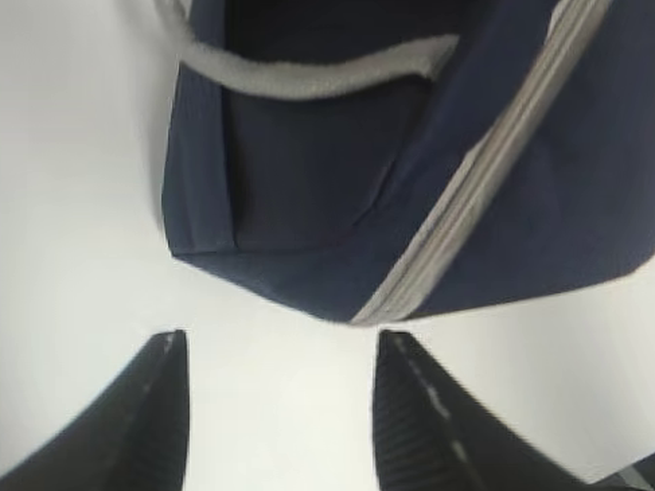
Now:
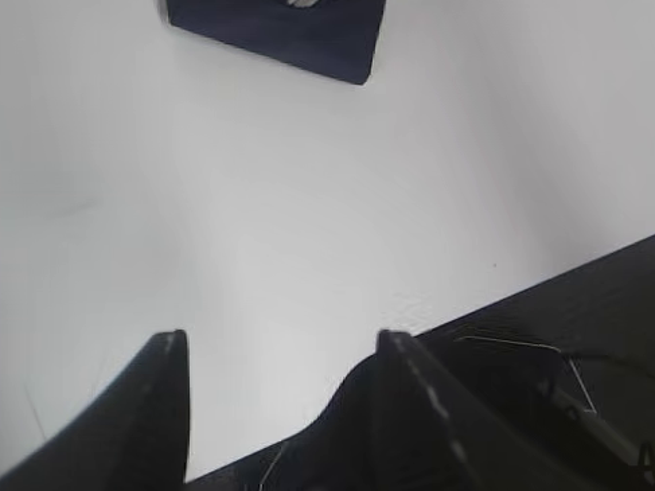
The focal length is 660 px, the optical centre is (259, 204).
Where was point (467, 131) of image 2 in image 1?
[505, 315]
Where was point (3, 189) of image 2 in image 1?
out of view
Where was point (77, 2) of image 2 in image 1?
[64, 188]
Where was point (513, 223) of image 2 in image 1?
[552, 416]
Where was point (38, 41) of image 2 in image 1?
[22, 237]
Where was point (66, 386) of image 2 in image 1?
out of view
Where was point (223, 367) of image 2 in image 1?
out of view
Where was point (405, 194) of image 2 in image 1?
hidden
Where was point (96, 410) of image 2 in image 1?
on the gripper
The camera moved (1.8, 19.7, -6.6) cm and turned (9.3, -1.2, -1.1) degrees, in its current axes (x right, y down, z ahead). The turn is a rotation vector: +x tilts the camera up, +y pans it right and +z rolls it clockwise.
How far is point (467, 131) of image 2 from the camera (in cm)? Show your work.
Match in image 1: (505, 315)
Lens distortion: small
Corrected for the turn = (505, 315) rotated by (-9.3, 1.2, 1.1) degrees = (528, 436)
Parallax in y = 436 - 131 = 305 px
Pixels from centre = 436 - 204 = 232 px
Depth = (focal length · move down - pixels from centre · move ahead) / parallax = (660 · 19.7 - 232 · (-6.6)) / 305 = (13002 - (-1531.2)) / 305 = 14533.2 / 305 = 47.6 cm
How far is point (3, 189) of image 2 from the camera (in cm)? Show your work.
Match in image 1: out of view, so can't triangulate
Estimated depth ≈ 44.8 cm
